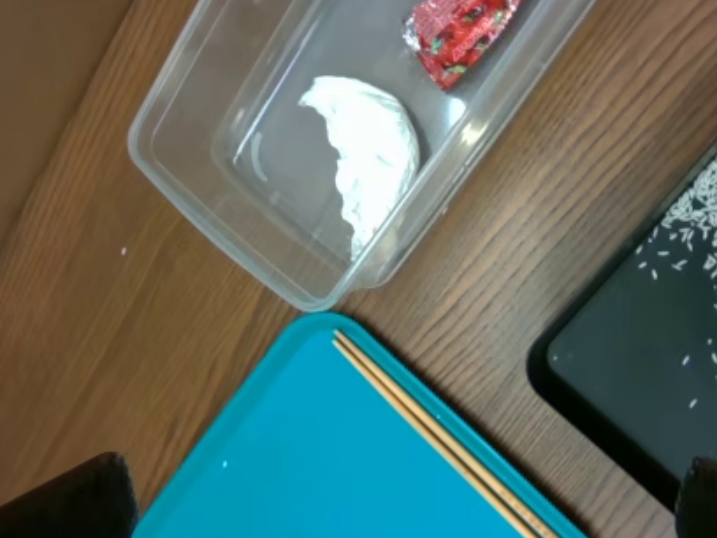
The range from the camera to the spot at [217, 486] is forty-nine centimetres.
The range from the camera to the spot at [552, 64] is thirty-eight centimetres.
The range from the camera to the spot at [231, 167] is forty-seven centimetres.
